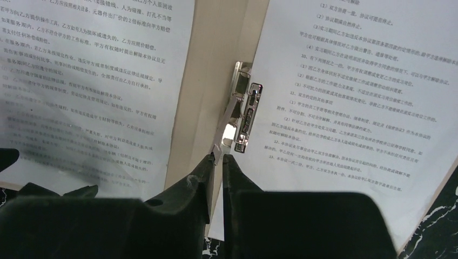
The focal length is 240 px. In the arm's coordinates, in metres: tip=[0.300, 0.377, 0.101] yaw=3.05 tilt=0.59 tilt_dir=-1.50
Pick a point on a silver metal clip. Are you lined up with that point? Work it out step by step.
Silver metal clip: pixel (236, 122)
Where the gripper would land: (228, 126)
Error right in the image ≈ 0.007 m
Error up in the image ≈ 0.004 m
Image right, in the arm's axes = (cos(yaw), sin(yaw)) = (cos(3.05), sin(3.05)) = (-0.996, 0.091)
Image up, in the arm's axes = (-sin(yaw), cos(yaw)) = (-0.091, -0.996)
Move = error right × image right + error up × image up = 0.007 × (-0.996, 0.091) + 0.004 × (-0.091, -0.996) = (-0.007, -0.003) m
Target = tip + move = (0.300, 0.377) + (-0.007, -0.003) = (0.293, 0.374) m
Length of the move = √((-0.007)² + (-0.003)²) = 0.008 m
Lined up (within 0.02 m)? 0.008 < 0.02, so yes
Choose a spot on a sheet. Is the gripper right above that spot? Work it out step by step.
Sheet: pixel (94, 52)
Where the gripper would land: (228, 126)
Error right in the image ≈ -0.123 m
Error up in the image ≈ 0.067 m
Image right, in the arm's axes = (cos(yaw), sin(yaw)) = (cos(3.05), sin(3.05)) = (-0.996, 0.091)
Image up, in the arm's axes = (-sin(yaw), cos(yaw)) = (-0.091, -0.996)
Move = error right × image right + error up × image up = -0.123 × (-0.996, 0.091) + 0.067 × (-0.091, -0.996) = (0.116, -0.078) m
Target = tip + move = (0.300, 0.377) + (0.116, -0.078) = (0.416, 0.299) m
Length of the move = √(0.116² + (-0.078)²) = 0.140 m
Lined up (within 0.02 m)? 0.140 ≥ 0.02, so no
